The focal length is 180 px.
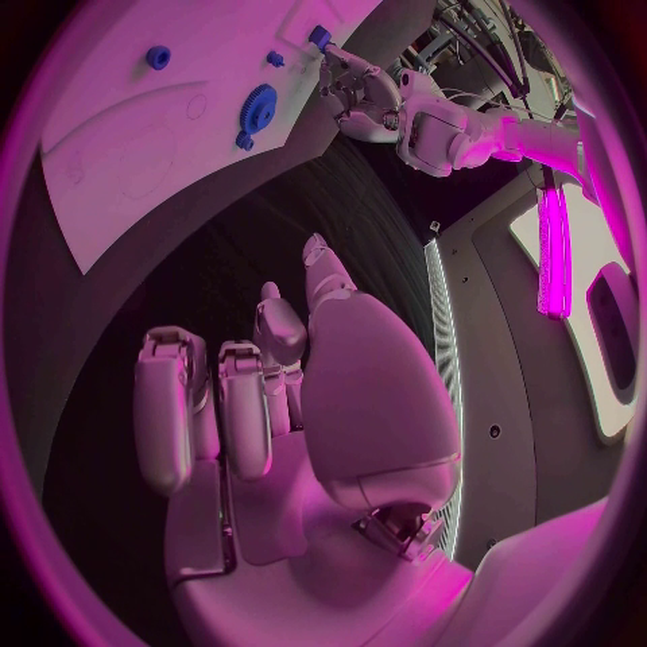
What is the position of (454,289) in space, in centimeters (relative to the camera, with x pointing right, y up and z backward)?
(166.4, 33.1, -183.1)

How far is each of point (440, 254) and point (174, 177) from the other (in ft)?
10.016

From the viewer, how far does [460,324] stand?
5.188 ft

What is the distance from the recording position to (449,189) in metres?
2.047

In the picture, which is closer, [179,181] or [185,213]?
[179,181]

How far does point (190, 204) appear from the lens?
21.1 cm

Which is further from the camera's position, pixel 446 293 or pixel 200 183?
pixel 446 293

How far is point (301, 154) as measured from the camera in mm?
469

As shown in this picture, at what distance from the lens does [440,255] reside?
2315mm

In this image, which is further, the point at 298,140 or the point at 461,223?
the point at 461,223

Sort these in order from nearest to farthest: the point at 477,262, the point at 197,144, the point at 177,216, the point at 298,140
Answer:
the point at 197,144 < the point at 177,216 < the point at 298,140 < the point at 477,262

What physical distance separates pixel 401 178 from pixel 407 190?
7.37 inches

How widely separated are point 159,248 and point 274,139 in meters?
0.257

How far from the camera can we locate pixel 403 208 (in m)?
2.507

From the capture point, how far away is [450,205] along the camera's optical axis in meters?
2.181

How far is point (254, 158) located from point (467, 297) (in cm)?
224.8

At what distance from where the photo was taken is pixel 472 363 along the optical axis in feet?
4.260

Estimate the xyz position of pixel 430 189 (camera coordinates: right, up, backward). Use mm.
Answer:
(1715, 1632, -2174)

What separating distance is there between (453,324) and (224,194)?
2.158m

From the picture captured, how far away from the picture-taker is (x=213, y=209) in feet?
0.917

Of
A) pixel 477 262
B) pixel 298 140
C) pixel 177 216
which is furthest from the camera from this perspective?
pixel 477 262

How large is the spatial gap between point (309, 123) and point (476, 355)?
1872mm

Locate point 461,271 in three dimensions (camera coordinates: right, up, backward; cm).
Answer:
(180.8, 52.0, -183.6)
